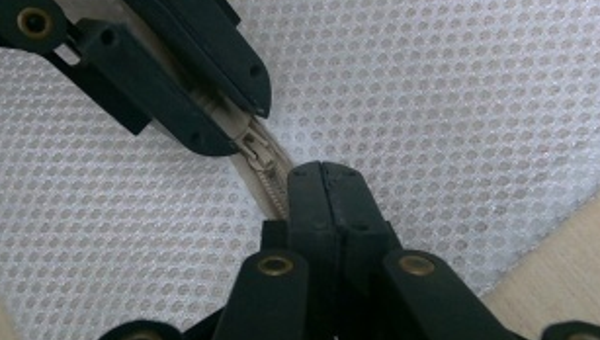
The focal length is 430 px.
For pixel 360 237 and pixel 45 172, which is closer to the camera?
pixel 360 237

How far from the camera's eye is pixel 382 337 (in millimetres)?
68

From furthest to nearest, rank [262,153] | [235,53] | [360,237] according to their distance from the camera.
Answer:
[262,153] → [235,53] → [360,237]

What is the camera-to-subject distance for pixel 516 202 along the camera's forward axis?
0.11 metres

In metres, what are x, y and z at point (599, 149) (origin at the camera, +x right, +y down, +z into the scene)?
(0.077, -0.005, 0.112)

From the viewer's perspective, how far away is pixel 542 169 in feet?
0.37

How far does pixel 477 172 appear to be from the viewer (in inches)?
4.43

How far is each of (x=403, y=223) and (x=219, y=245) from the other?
4.9 cm

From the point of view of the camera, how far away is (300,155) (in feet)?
0.38

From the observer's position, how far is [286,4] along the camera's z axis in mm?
124

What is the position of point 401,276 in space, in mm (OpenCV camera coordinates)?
(15, 15, 62)

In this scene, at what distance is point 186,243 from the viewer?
114 mm

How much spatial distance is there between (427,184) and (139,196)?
0.08m

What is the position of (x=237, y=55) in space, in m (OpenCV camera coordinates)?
(-0.014, -0.025, 0.093)

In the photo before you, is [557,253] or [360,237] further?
[557,253]

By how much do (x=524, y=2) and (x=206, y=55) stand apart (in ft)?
0.30

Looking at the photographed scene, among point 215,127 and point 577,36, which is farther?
point 577,36

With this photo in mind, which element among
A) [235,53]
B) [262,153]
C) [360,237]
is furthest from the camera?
[262,153]

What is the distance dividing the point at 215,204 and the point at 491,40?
0.09 m

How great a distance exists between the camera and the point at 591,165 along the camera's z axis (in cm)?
11.2

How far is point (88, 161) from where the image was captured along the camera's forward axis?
4.70 inches
